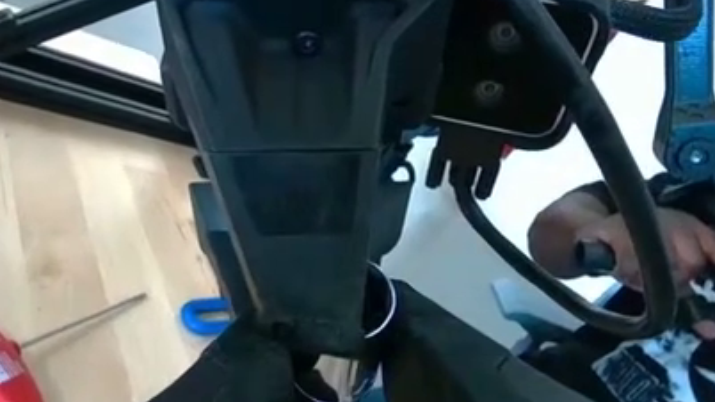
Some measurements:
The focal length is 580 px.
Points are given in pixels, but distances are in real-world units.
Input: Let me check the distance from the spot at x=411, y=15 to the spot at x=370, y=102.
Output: 0.022 meters
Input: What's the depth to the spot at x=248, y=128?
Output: 0.100 meters
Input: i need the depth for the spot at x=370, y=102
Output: 0.103 meters
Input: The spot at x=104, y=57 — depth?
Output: 0.548 meters
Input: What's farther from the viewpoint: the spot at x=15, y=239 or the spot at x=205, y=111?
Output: the spot at x=15, y=239
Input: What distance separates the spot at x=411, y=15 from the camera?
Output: 0.112 meters
